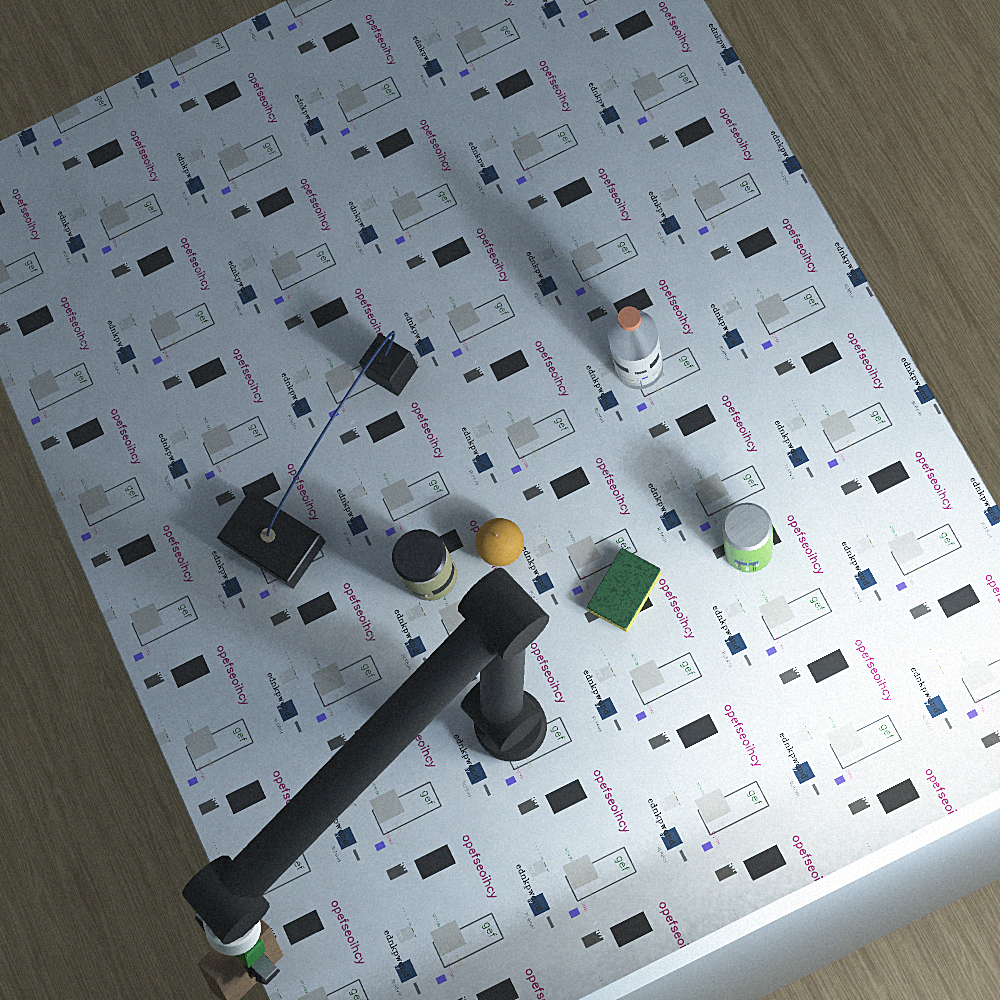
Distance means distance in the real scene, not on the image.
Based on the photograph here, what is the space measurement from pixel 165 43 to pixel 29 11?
28.4cm

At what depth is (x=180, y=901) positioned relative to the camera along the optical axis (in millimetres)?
3952

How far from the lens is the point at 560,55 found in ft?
11.244

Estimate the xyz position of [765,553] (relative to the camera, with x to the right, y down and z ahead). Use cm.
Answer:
(35.3, 7.1, 310.7)

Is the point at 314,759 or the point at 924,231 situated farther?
the point at 924,231

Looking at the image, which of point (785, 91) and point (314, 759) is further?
point (785, 91)

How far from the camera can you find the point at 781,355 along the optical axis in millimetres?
3254

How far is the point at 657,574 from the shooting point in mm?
3162

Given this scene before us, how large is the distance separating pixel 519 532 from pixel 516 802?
1.198ft

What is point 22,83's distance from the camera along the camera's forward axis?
14.546 ft

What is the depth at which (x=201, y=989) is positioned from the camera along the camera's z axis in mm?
3906

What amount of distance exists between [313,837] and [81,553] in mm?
715

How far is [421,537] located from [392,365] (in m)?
0.269

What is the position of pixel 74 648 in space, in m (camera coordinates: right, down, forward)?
(-0.747, 0.261, 4.103)

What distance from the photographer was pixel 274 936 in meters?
3.034

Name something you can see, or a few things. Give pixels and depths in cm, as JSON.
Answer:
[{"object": "bottle", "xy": [635, 348], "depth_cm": 312.7}]

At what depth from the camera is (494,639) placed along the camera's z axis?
8.803ft

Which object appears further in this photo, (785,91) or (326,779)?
(785,91)
